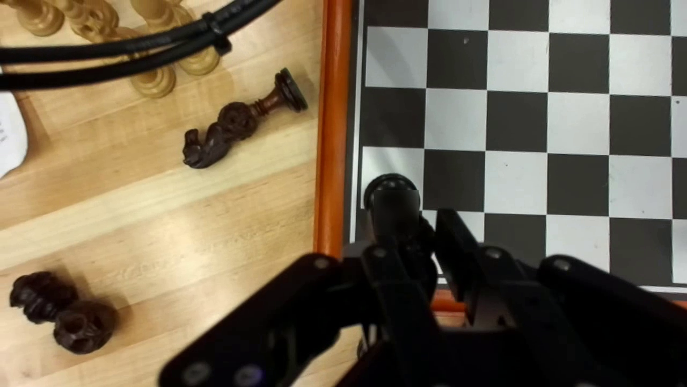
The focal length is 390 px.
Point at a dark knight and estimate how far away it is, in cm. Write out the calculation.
Location: (235, 121)
Edge pixels: (183, 154), (298, 86)
Size in pixels = sqrt((298 - 183)^2 + (154 - 86)^2) = 134 px
Physical size: about 8.9 cm
Depth = focal length * physical size / size in pixels = 390 * 8.9 / 134 = 25.9 cm
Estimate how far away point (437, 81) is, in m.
0.257
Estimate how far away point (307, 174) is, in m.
0.275
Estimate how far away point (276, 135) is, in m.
0.277
